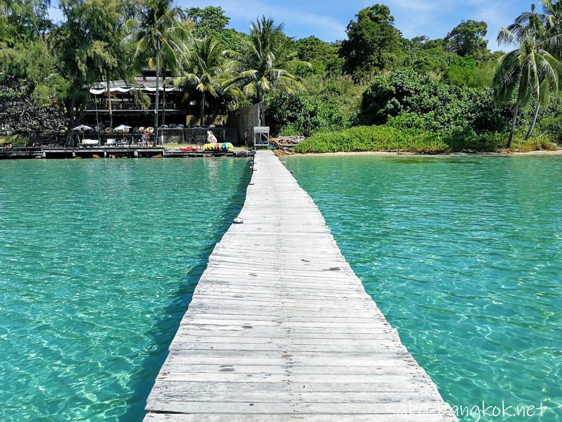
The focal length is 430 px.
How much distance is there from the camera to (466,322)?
547 centimetres

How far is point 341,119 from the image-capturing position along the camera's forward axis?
1455 inches

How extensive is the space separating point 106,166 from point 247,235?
69.1ft

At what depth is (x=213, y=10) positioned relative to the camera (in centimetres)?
6116

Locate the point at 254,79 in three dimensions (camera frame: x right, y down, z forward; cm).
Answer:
(-202, -1022, 3334)

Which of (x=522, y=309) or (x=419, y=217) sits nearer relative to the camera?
(x=522, y=309)

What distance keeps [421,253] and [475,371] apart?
391cm

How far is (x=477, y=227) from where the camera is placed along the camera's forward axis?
10.2m

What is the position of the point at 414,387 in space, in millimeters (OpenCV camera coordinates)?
(958, 1273, 3094)

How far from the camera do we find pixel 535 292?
6340mm

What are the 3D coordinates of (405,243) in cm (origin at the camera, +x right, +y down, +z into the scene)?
(257, 68, 888)

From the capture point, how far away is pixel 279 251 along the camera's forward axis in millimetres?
6688

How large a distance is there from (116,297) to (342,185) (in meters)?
12.1

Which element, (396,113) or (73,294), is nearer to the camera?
(73,294)

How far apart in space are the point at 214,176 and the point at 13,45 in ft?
82.1

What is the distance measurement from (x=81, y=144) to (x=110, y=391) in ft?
113

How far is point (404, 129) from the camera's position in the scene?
34.7m

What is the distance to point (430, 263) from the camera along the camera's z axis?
766cm

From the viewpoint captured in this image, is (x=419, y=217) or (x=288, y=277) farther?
(x=419, y=217)

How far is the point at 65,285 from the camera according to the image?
269 inches

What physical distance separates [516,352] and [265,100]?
3375 centimetres

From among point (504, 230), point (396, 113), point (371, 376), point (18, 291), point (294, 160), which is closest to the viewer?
point (371, 376)

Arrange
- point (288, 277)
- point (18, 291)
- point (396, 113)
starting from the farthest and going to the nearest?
point (396, 113)
point (18, 291)
point (288, 277)
